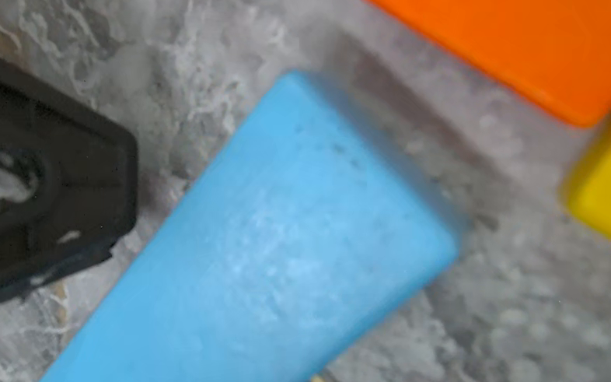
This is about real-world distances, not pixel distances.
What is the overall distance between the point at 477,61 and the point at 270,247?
0.029 meters

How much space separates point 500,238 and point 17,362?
99 millimetres

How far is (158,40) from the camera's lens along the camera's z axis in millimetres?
85

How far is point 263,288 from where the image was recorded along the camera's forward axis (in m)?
0.067

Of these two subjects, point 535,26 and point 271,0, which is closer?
point 535,26

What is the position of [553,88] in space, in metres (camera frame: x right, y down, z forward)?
(0.022, -0.009, 0.056)

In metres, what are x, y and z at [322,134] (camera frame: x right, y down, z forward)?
(0.001, -0.006, 0.063)

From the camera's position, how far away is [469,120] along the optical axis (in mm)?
71

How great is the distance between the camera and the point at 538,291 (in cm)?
7.1

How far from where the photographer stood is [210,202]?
0.224 ft

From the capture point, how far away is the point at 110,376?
0.077 m

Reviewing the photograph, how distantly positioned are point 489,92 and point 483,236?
0.017 metres

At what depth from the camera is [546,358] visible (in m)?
0.072

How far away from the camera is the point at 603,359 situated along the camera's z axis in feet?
0.229

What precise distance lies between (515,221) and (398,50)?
0.081 feet

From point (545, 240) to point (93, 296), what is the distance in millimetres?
75

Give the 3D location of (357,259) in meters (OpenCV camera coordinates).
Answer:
(0.005, 0.008, 0.063)

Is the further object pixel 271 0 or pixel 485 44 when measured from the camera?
pixel 271 0

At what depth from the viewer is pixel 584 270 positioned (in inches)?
2.73

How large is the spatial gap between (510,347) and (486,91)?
0.100 feet

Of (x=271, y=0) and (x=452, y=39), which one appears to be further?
(x=271, y=0)
